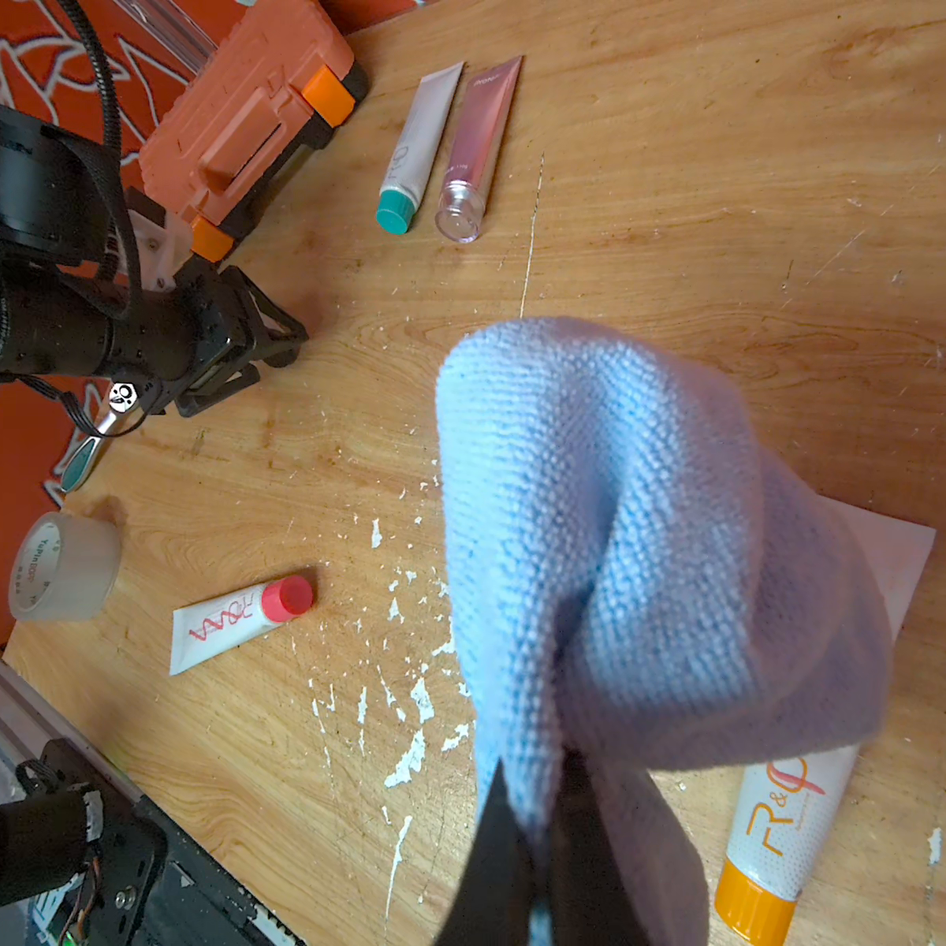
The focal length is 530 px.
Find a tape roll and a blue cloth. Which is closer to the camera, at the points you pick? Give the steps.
Tape roll: pixel (72, 549), depth: about 49.3 cm
Blue cloth: pixel (681, 514), depth: about 8.2 cm
Depths: 8.2 < 49.3
Answer: blue cloth
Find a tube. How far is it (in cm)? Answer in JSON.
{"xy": [403, 188], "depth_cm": 43.0}
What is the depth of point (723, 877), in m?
0.21
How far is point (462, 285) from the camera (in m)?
0.41
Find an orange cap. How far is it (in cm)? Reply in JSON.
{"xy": [750, 908], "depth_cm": 20.4}
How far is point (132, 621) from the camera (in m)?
0.48
